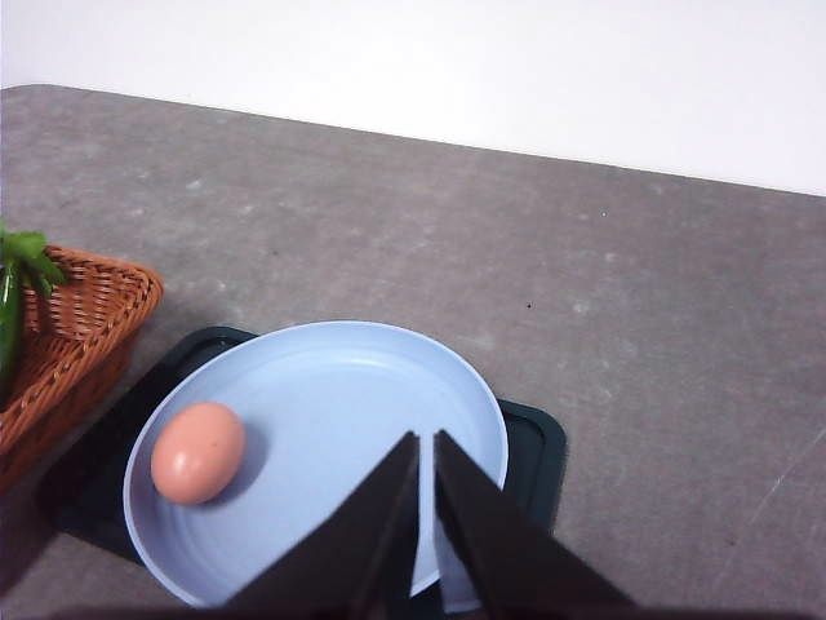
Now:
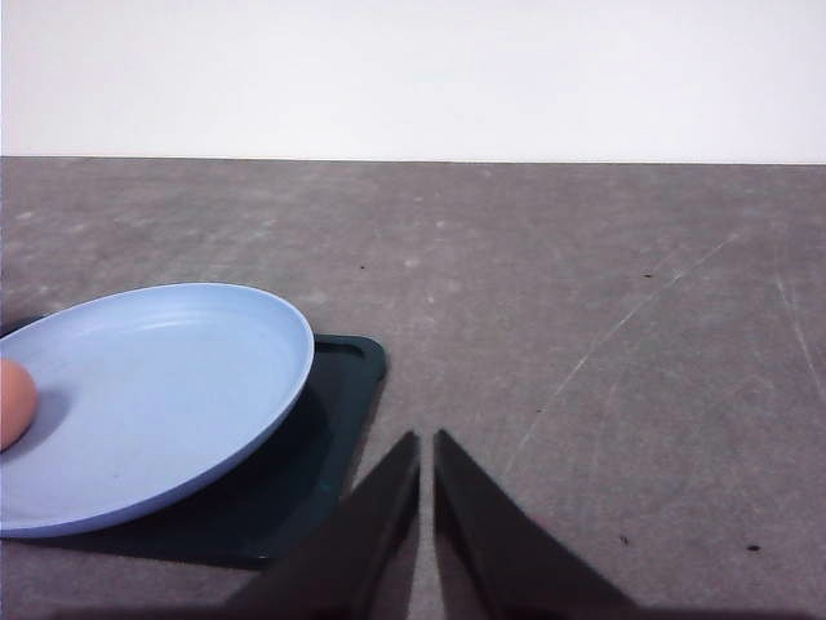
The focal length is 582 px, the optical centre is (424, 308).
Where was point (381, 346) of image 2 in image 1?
[560, 426]
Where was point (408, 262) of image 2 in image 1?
[578, 307]
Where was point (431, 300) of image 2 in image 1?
[606, 365]
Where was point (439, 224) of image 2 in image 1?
[608, 256]
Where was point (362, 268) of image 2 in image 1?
[529, 307]
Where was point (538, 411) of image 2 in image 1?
[732, 543]
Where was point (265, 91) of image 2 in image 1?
[431, 69]
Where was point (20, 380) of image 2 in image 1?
[233, 433]
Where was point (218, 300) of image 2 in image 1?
[400, 346]
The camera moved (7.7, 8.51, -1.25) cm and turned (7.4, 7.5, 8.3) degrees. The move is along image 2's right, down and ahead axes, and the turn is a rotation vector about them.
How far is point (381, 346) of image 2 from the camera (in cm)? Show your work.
In image 1: (560, 426)
Lens distortion: small
With the camera's turn undone = (560, 426) rotated by (-7.4, -7.5, -8.3) degrees = (506, 487)
Shift in y = 487 - 346 = 141 px
Pixels from centre = 487 - 308 = 179 px
Depth = (focal length × move down - pixels from centre × move ahead) / shift = (582 × 8.51 - 179 × (-1.25)) / 141 = (4952.82 - (-223.75)) / 141 = 5176.57 / 141 = 36.7 cm
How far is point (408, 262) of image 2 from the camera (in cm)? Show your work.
In image 1: (578, 307)
Lens distortion: small
With the camera's turn undone = (578, 307) rotated by (-7.4, -7.5, -8.3) degrees = (503, 365)
Shift in y = 365 - 262 = 103 px
Pixels from centre = 365 - 308 = 57 px
Depth = (focal length × move down - pixels from centre × move ahead) / shift = (582 × 8.51 - 57 × (-1.25)) / 103 = (4952.82 - (-71.25)) / 103 = 5024.07 / 103 = 48.8 cm
